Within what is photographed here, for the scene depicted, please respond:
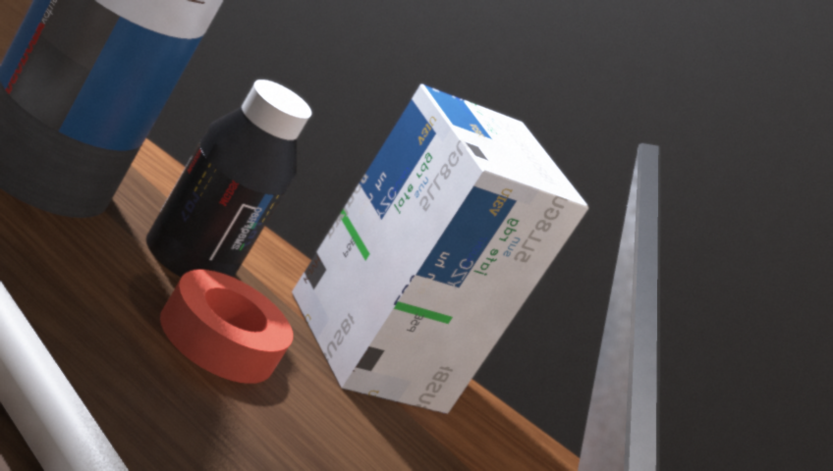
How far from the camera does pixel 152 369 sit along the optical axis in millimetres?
723

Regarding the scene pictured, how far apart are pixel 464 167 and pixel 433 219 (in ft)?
0.094

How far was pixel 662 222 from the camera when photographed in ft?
3.568

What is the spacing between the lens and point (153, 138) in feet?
3.919

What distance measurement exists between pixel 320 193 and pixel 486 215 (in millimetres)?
405

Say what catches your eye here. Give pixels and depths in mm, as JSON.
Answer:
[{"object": "box", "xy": [435, 251], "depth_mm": 771}]

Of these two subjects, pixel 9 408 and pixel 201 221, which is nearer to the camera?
pixel 9 408

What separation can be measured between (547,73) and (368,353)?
35.6 centimetres

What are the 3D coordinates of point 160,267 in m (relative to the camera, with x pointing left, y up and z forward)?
(0.122, -0.015, 0.804)

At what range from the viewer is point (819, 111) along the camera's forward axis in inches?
40.97

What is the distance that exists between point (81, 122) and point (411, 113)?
15.6 cm

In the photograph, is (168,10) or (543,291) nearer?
(168,10)

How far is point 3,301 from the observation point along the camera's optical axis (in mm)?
655

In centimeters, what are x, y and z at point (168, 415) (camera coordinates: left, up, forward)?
(10.3, -7.5, 70.0)

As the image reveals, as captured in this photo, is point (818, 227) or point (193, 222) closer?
point (193, 222)

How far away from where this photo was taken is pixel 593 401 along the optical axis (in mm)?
618

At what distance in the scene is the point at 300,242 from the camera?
1175 millimetres

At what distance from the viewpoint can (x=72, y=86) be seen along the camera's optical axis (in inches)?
30.00
